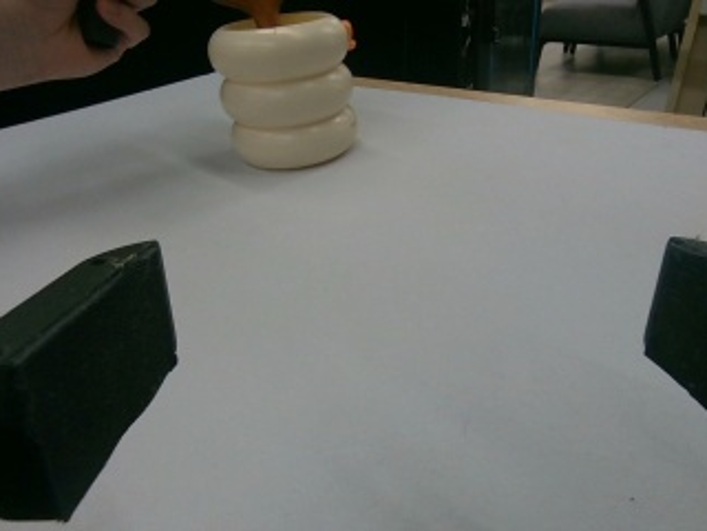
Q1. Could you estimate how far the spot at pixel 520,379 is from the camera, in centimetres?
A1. approximately 17.8 centimetres

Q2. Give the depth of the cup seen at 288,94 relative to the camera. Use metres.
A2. approximately 0.338 metres

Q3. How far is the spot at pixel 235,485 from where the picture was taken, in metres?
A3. approximately 0.157 metres

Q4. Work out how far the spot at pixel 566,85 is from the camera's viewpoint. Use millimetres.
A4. approximately 2932 millimetres

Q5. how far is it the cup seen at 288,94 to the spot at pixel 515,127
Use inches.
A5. approximately 7.8 inches

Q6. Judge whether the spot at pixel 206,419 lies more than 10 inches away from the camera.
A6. no

